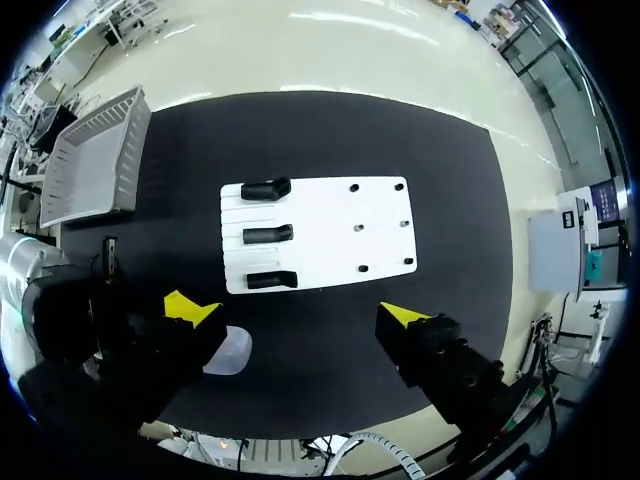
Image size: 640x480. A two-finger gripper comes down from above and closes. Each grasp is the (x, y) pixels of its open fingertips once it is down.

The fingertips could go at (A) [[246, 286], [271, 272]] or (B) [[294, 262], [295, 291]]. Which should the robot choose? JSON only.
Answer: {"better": "B", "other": "finger_hits_object"}

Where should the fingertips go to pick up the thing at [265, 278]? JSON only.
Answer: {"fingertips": [[271, 263], [274, 293]]}

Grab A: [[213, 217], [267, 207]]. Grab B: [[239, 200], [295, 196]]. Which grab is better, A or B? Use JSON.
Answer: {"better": "B", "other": "slips"}

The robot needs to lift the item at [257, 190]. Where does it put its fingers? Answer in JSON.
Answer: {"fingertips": [[265, 179], [268, 210]]}

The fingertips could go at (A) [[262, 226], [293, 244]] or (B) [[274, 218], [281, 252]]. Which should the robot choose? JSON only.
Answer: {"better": "B", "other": "slips"}

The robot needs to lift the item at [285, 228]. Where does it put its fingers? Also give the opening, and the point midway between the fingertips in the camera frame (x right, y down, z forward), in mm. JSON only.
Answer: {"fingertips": [[267, 221], [270, 250]], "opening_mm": 40, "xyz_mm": [-54, 3, 288]}

